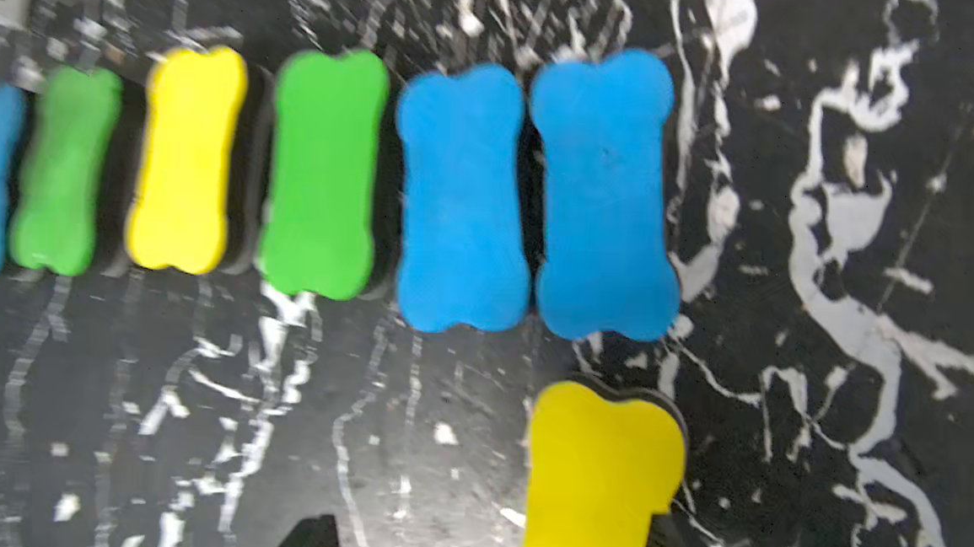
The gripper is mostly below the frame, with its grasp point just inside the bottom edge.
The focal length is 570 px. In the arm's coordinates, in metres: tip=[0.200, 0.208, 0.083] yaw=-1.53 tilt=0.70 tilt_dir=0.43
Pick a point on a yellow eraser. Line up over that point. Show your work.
Yellow eraser: at (200, 83)
Going straight down, the gripper lands at: (558, 471)
Gap right in the image ≈ -0.122 m
Gap up in the image ≈ 0.110 m
Image right, in the arm's axes = (cos(yaw), sin(yaw)) = (cos(-1.53), sin(-1.53)) = (0.041, -0.999)
Image up, in the arm's axes = (-sin(yaw), cos(yaw)) = (0.999, 0.041)
Move = gap right × image right + gap up × image up = -0.122 × (0.041, -0.999) + 0.110 × (0.999, 0.041) = (0.105, 0.126) m
Target = tip + move = (0.200, 0.208) + (0.105, 0.126) = (0.305, 0.334) m
Distance to move = √(0.105² + 0.126²) = 0.164 m
Already lined up (within 0.02 m)? 0.164 ≥ 0.02, so no
